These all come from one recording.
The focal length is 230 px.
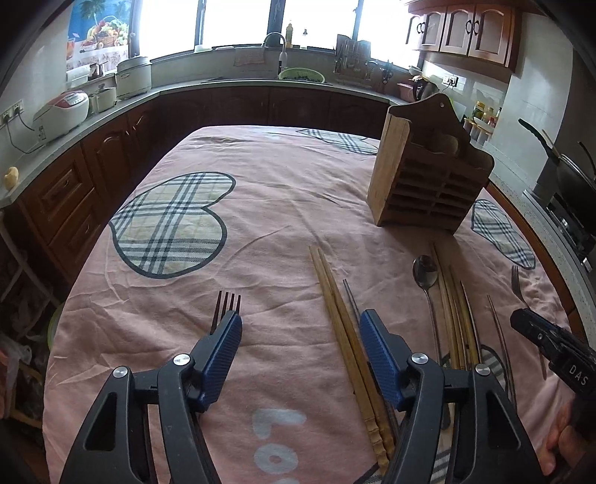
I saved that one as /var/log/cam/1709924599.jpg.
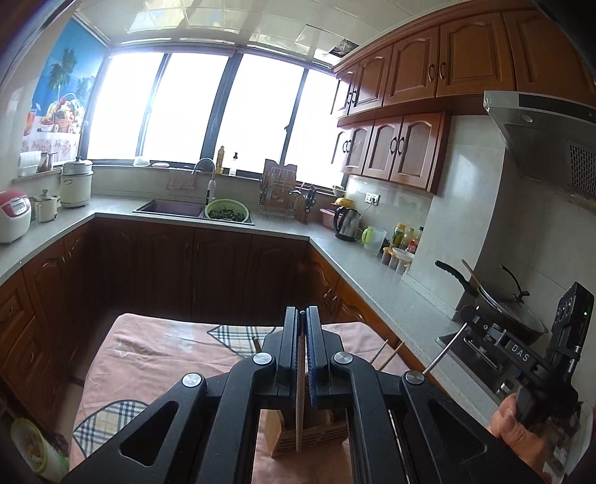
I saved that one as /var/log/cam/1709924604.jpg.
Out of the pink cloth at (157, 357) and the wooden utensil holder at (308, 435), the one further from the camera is the pink cloth.
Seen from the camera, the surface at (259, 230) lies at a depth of 1390 mm.
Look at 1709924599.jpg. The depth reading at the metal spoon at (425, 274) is 238 mm.
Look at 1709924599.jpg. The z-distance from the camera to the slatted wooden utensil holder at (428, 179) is 251 mm.
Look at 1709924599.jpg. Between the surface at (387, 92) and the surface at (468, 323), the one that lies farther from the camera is the surface at (387, 92).
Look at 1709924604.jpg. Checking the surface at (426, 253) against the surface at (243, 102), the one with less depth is the surface at (426, 253).
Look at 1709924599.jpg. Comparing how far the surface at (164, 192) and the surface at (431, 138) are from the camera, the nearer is the surface at (431, 138).
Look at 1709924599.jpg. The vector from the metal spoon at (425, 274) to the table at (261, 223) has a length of 202 mm.
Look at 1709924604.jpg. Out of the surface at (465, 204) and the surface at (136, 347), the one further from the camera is the surface at (465, 204).
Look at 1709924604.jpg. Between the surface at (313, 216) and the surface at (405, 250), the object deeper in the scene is the surface at (313, 216).
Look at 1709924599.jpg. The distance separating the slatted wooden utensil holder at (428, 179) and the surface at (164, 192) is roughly 376 mm.
